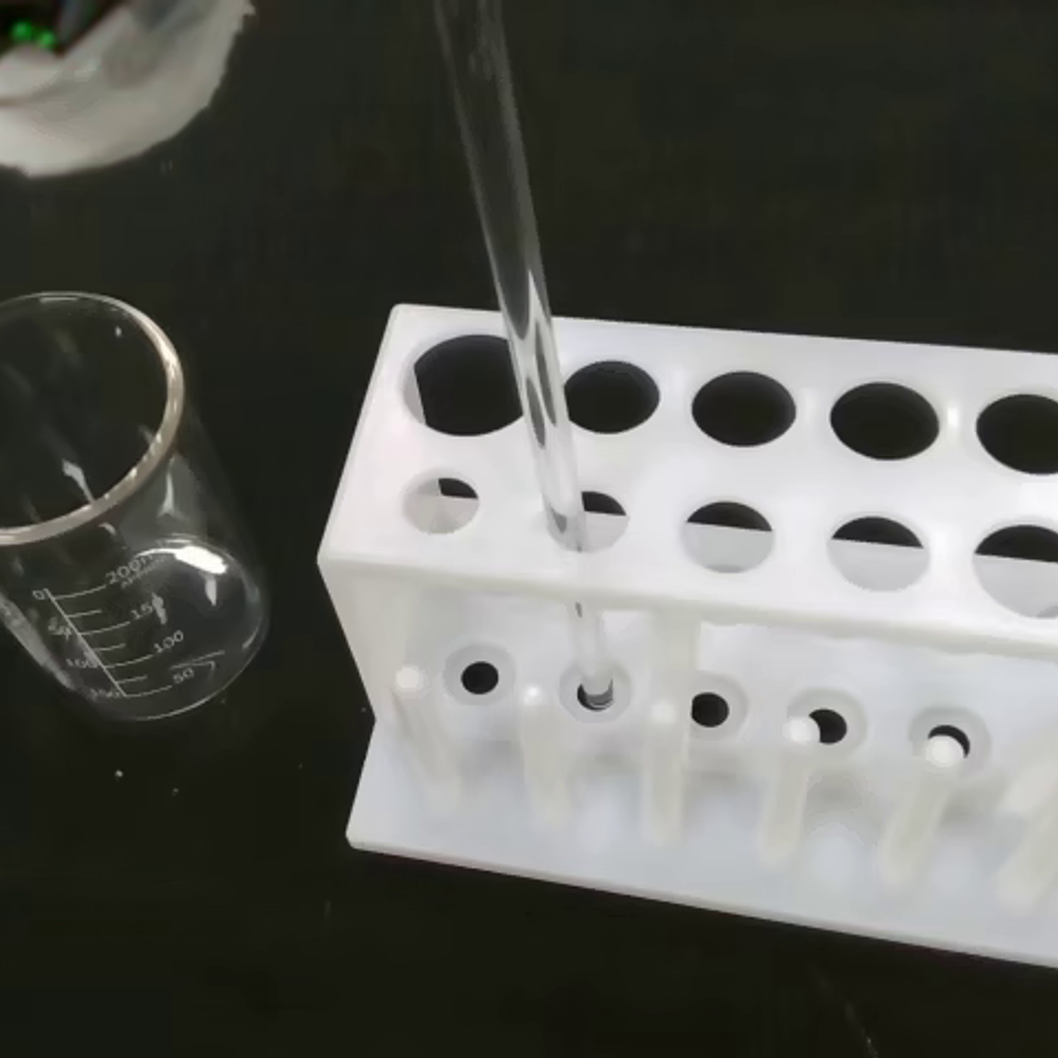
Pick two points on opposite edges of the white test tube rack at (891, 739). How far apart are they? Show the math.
Physical span: about 13.1 cm
Opposite edges: (728, 910), (772, 336)
Span in the image = sqrt((772 - 728)^2 + (910 - 336)^2) = 576 px
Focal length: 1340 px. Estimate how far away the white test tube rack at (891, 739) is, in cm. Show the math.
Distance from the camera = focal length * physical span / span in the image = 1340 * 13.1 / 576 = 30.5 cm
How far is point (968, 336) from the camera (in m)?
0.394
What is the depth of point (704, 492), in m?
0.273
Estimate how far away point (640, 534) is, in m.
0.269
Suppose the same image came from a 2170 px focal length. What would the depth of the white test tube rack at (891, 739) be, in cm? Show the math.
Distance from the camera = focal length * physical span / span in the image = 2170 * 13.1 / 576 = 49.4 cm
